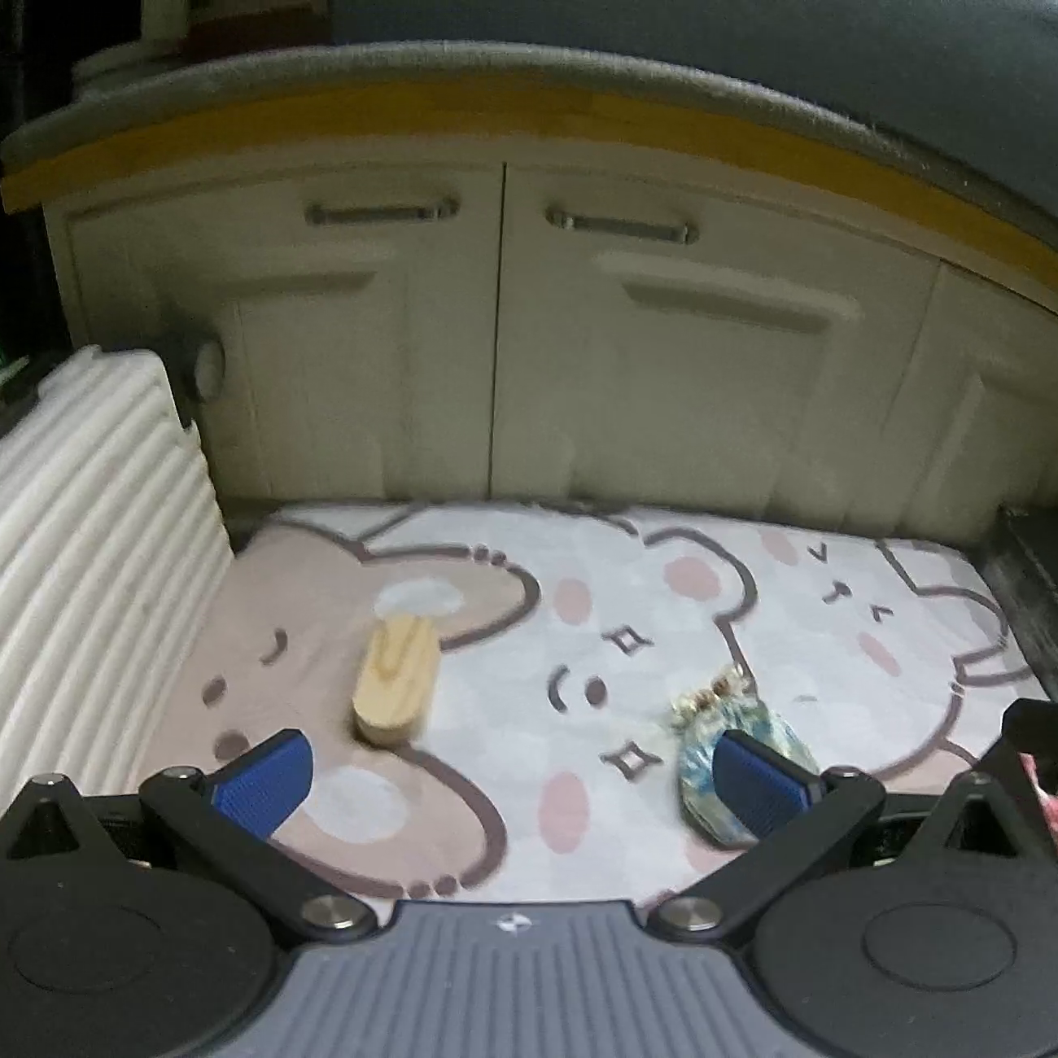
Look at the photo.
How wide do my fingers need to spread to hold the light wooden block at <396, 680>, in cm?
4.9cm.
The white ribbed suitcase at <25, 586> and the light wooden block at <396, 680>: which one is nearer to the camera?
The white ribbed suitcase.
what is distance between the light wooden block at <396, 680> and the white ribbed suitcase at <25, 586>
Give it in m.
0.224m.
